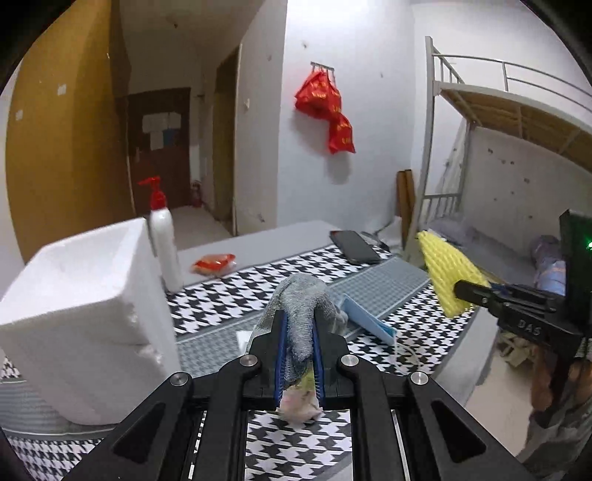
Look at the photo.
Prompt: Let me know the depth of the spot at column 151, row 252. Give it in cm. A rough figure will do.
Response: 25 centimeters

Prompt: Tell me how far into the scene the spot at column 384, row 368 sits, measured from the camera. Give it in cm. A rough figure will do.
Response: 25 centimeters

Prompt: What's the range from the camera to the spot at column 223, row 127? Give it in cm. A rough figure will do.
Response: 231 centimeters

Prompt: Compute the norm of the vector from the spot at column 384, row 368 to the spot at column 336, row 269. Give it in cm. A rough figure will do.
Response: 24 centimeters

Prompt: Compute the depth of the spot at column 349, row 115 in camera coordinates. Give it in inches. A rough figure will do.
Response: 57 inches

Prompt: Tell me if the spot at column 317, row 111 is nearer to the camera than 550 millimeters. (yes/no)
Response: no

